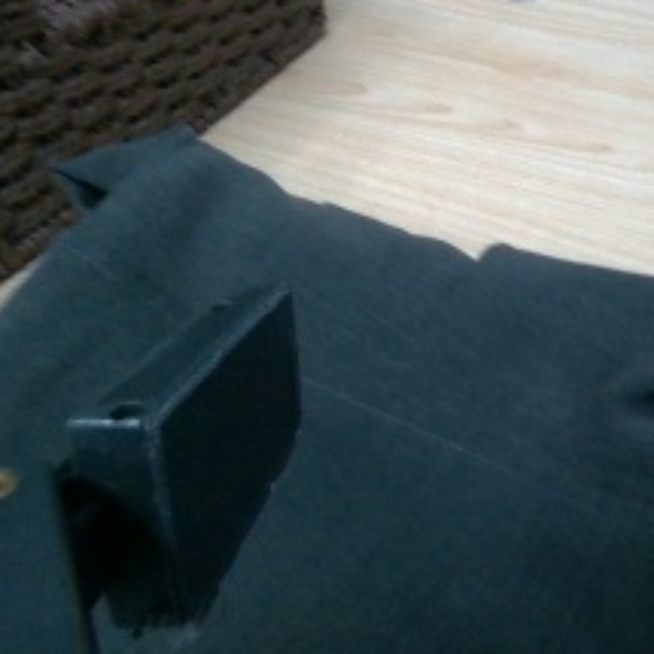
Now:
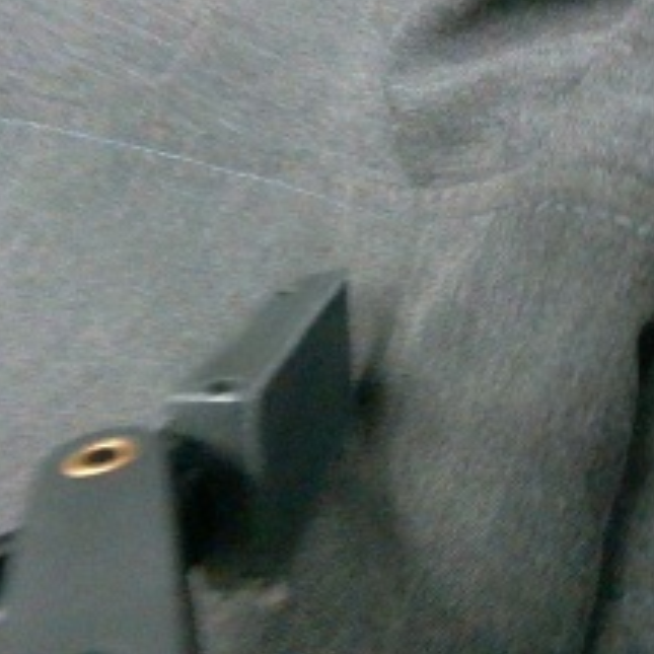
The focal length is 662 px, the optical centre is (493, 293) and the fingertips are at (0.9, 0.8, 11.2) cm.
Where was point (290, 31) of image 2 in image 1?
[492, 346]
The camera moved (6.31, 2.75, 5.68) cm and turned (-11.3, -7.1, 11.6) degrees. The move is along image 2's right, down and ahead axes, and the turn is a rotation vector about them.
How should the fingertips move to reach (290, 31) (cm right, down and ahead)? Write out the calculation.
Match in image 1: (492, 346)
Lens distortion: small
Without the rotation = (492, 346) rotated by (11.3, 7.1, -11.6) degrees = (572, 206)
Shift in x = 572 - 290 = 282 px
Pixels from centre = 572 - 493 = 79 px
Depth = (focal length * move right - pixels from centre * move ahead) / shift = (662 * 6.31 - 79 * 5.68) / 282 = (4177.22 - 448.72) / 282 = 3728.5 / 282 = 13.2 cm
Right of the camera = (x - centre x) * depth / focal length = (290 - 493) * 13.2 / 662 = -4.0 cm
Down from the camera = (y - centre y) * depth / focal length = (31 - 293) * 13.2 / 662 = -5.2 cm
Offset = (right, down, depth) - fingertips = (-4.0, -5.2, 13.2) - (0.9, 0.8, 11.2) = (-4.9, -6.0, 2.0) cm
If I closed now, would that point be between the fingertips? no
